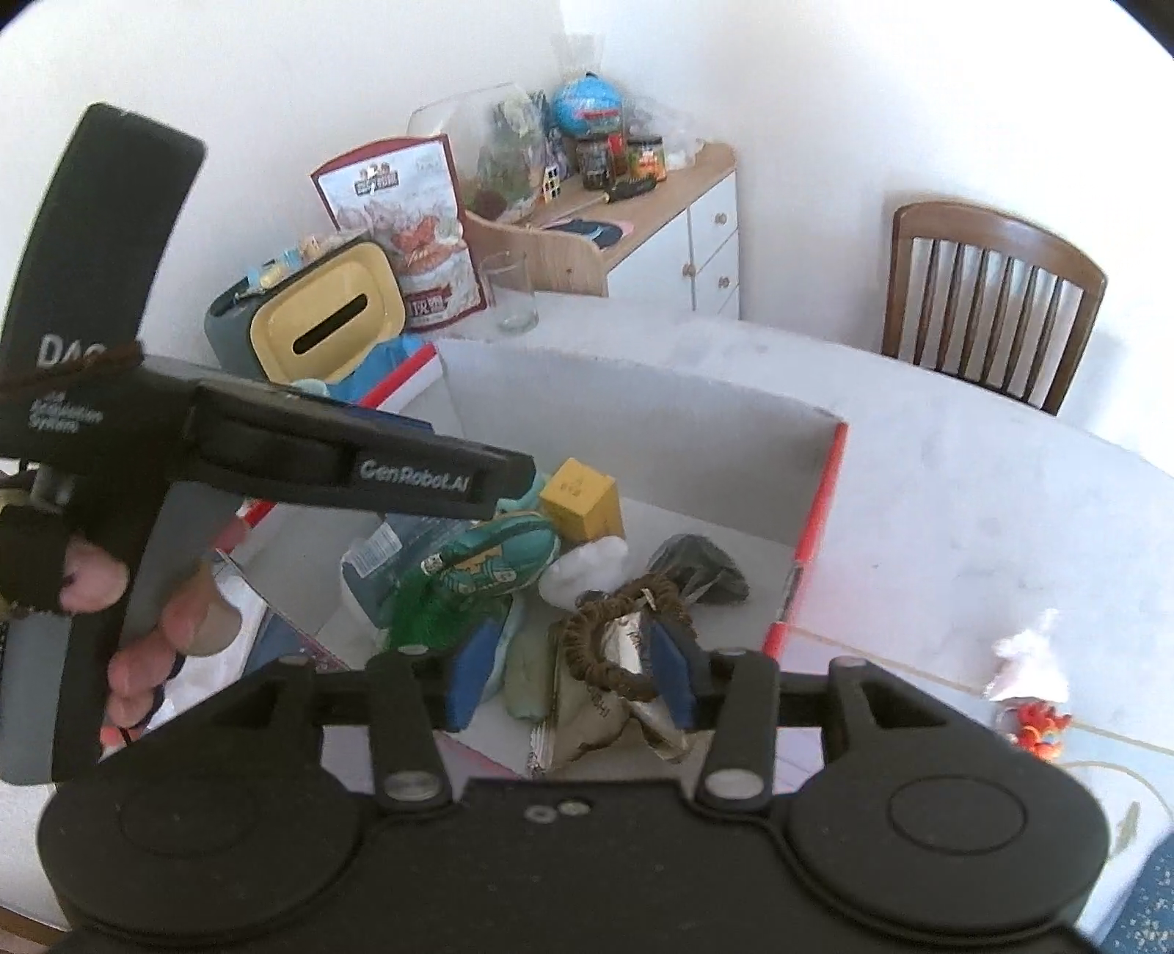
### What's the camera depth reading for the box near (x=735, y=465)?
0.306 meters

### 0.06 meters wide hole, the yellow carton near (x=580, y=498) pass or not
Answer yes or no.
yes

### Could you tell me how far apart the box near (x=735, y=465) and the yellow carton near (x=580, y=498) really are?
0.093 meters

